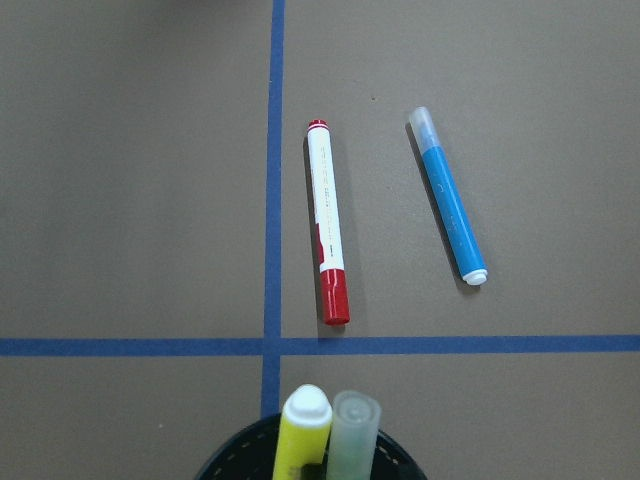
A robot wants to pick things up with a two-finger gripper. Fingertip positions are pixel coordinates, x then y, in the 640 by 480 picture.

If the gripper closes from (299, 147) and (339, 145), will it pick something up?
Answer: No

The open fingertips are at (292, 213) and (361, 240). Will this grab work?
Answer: Yes

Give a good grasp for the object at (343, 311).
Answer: [[297, 217], [354, 213]]

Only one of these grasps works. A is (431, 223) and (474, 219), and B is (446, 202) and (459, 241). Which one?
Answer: A

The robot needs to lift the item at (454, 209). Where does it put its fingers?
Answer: [[417, 197], [468, 189]]

